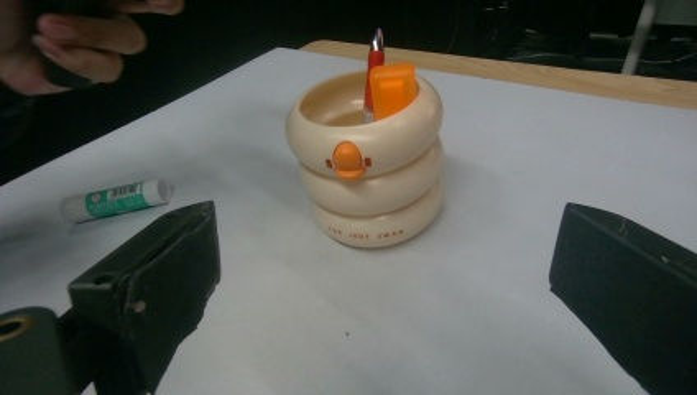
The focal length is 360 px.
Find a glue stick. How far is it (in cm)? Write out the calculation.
Pixel: (115, 198)
Edge pixels: (61, 213), (172, 189)
Apparent size = √((172 - 61)² + (213 - 189)²) = 114 px
Real size ≈ 10.3 cm
Depth = focal length · real size / apparent size = 360 · 10.3 / 114 = 32.5 cm
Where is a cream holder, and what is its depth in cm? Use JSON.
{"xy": [367, 170], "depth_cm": 20.3}
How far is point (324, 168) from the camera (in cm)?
21.1
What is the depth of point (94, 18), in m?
0.193
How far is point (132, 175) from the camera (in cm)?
40.3
